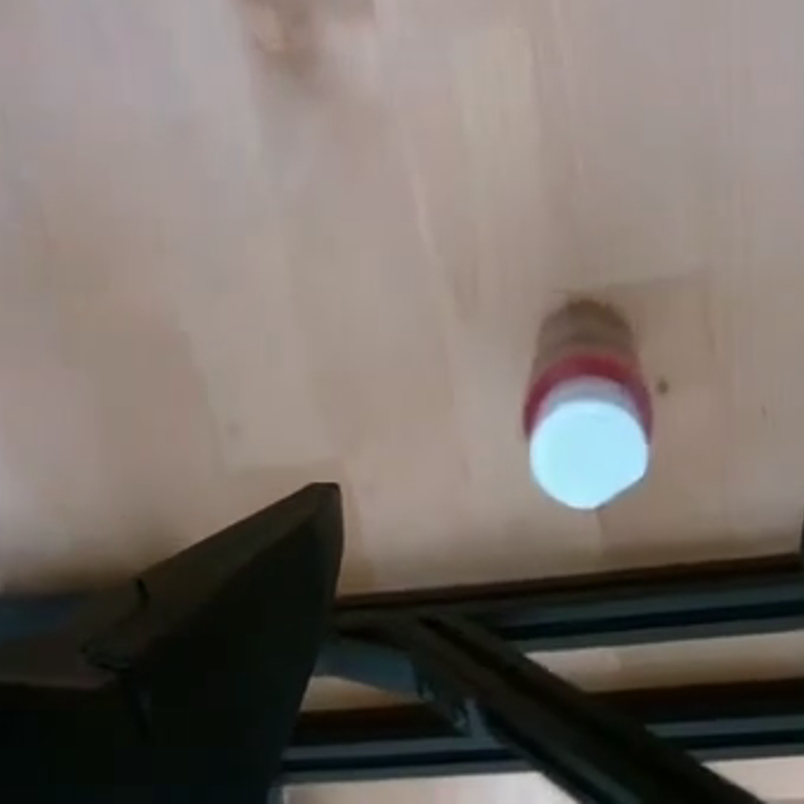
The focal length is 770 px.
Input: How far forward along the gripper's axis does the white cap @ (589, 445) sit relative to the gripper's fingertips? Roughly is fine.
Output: 6 centimetres.
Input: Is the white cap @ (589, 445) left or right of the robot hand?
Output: Right.
